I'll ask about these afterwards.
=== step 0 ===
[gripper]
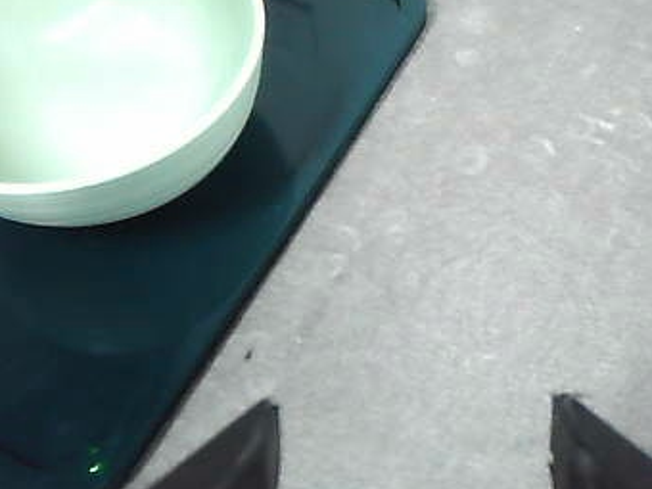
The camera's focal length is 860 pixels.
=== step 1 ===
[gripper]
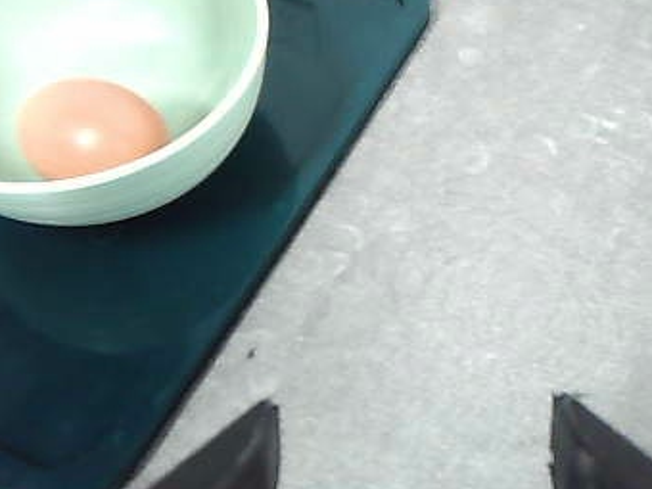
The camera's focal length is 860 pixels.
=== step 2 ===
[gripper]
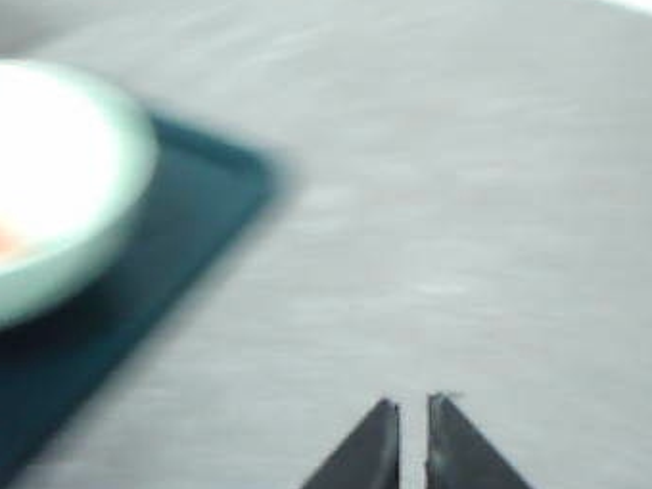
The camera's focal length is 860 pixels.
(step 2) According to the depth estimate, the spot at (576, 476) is 12.6 in from the camera.
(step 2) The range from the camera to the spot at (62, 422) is 12.6 in.
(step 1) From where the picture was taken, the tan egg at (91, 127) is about 12.3 in away.
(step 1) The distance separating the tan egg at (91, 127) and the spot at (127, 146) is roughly 0.6 in.
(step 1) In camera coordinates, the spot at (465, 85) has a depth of 14.3 in.
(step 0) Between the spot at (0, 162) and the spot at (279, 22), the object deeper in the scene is the spot at (279, 22).
